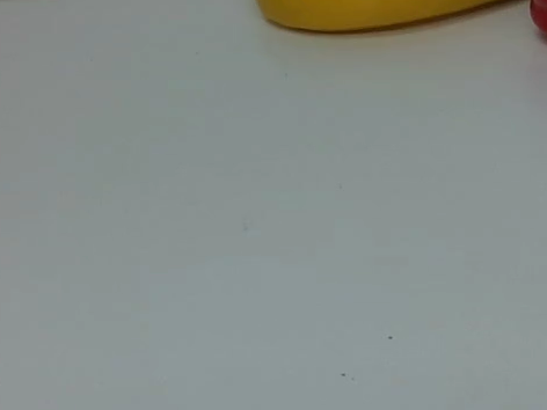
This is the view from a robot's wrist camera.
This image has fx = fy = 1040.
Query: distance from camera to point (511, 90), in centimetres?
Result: 45.2
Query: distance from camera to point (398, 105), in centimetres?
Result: 45.2
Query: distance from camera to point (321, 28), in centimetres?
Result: 50.7
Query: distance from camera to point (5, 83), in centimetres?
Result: 50.9
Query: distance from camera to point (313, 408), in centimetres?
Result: 31.8
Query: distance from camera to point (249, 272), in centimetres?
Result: 37.4
